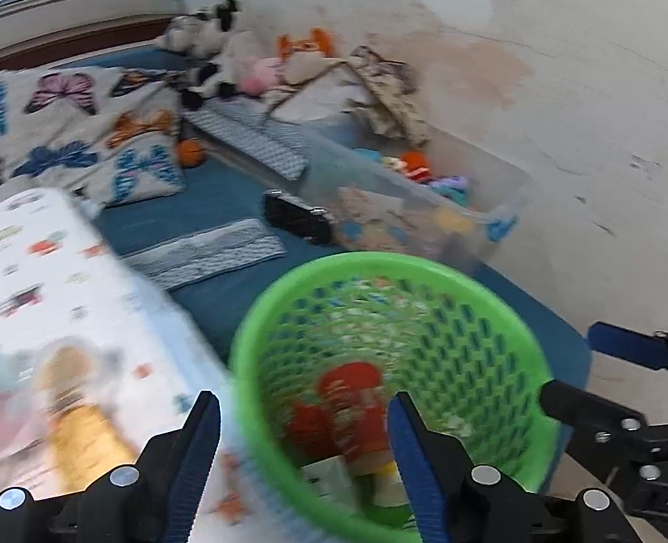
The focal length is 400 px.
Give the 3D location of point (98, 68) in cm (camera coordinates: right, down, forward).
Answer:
(-65.7, -60.5, 89.1)

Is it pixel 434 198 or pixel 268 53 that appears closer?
pixel 434 198

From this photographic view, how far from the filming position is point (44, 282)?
30.6cm

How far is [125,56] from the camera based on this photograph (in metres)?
1.01

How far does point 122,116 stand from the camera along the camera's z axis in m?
0.95

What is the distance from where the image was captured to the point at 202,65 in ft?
3.66

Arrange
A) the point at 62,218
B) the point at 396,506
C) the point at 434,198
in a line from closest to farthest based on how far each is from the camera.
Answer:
the point at 62,218, the point at 396,506, the point at 434,198

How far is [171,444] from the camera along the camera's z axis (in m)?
0.09

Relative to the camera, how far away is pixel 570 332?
2.602 feet

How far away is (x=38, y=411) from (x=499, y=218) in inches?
26.17

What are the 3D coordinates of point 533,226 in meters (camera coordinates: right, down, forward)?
(0.457, -0.108, 0.825)

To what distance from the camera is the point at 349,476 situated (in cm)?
34.9

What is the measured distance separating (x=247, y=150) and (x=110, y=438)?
927 mm

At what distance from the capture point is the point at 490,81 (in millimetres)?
756

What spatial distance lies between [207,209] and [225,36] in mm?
571

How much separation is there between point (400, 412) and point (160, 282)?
728 mm

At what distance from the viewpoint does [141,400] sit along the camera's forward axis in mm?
238

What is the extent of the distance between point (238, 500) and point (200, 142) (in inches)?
46.12

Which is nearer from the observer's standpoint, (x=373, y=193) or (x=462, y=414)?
(x=462, y=414)

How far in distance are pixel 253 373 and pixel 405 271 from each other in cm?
18.9

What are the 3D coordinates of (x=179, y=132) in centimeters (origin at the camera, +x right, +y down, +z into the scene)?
(-47.5, -44.6, 113.0)

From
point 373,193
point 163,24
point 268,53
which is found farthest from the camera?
point 163,24

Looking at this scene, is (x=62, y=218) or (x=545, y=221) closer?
(x=62, y=218)
